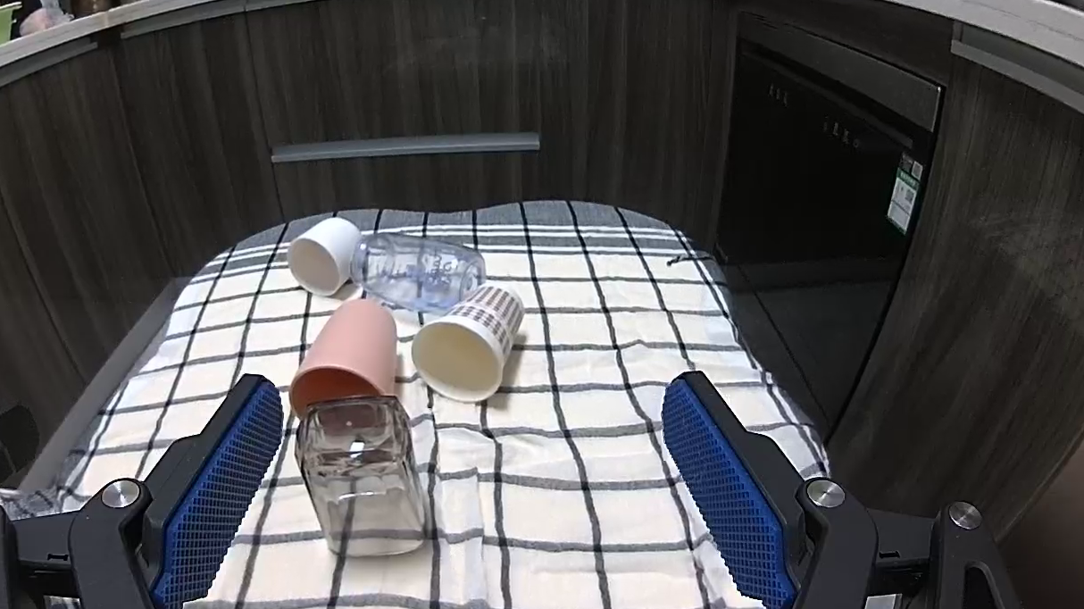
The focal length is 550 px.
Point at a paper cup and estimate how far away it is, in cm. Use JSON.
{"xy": [461, 353], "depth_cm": 40.8}
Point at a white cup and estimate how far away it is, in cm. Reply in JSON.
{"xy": [321, 252], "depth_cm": 53.6}
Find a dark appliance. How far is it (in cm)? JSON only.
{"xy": [832, 131], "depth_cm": 64.5}
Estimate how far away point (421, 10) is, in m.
1.004
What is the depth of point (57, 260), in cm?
90.0
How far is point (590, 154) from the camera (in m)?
1.130
